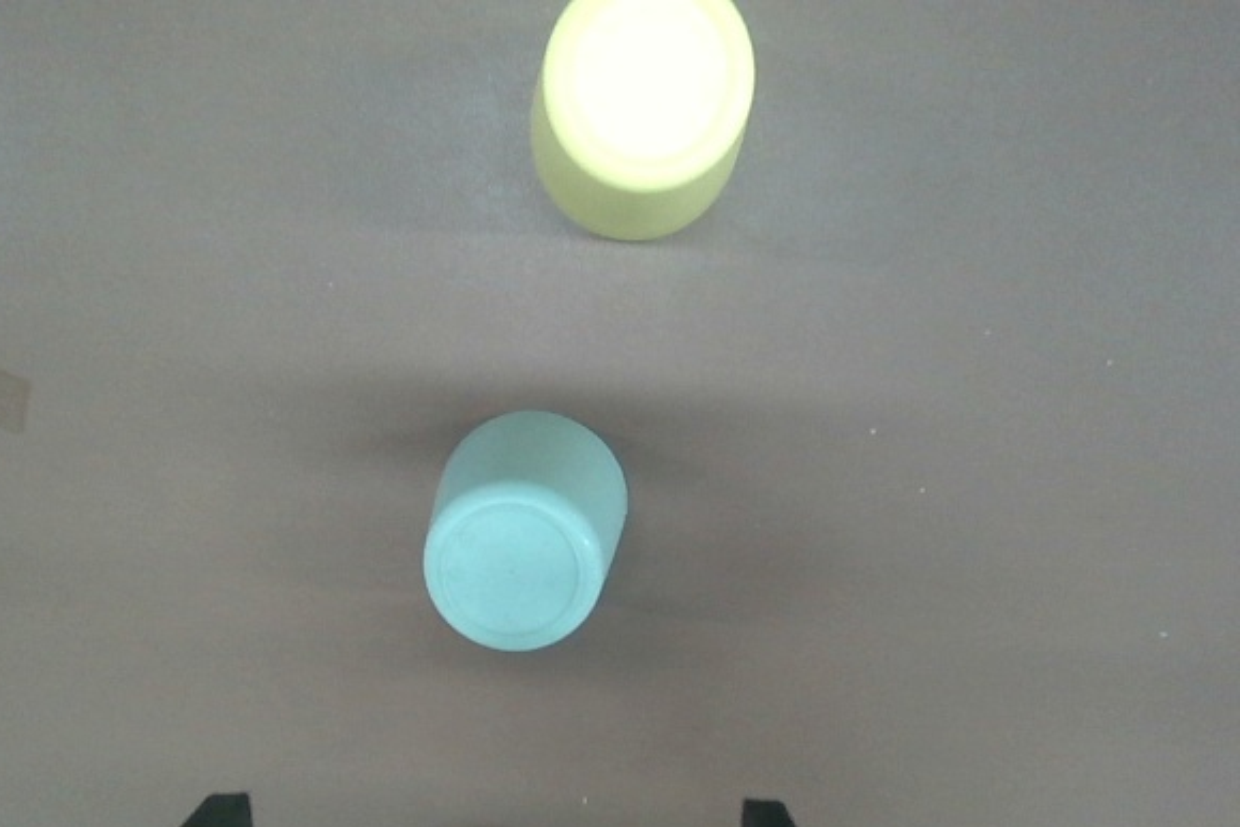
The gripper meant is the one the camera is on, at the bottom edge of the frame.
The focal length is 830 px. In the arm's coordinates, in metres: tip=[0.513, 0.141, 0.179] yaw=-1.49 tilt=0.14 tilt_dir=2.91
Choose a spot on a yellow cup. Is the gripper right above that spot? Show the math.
Yellow cup: pixel (647, 80)
Where the gripper would land: (536, 626)
Error right in the picture ≈ 0.033 m
Error up in the picture ≈ 0.156 m
Picture right, in the arm's axes = (cos(yaw), sin(yaw)) = (cos(-1.49), sin(-1.49)) = (0.081, -0.997)
Picture up, in the arm's axes = (-sin(yaw), cos(yaw)) = (0.997, 0.081)
Move = error right × picture right + error up × picture up = 0.033 × (0.081, -0.997) + 0.156 × (0.997, 0.081) = (0.158, -0.020) m
New position = tip + move = (0.513, 0.141) + (0.158, -0.020) = (0.671, 0.121) m
Distance to move = √(0.158² + (-0.020)²) = 0.159 m
Lined up (within 0.02 m)? 0.159 ≥ 0.02, so no
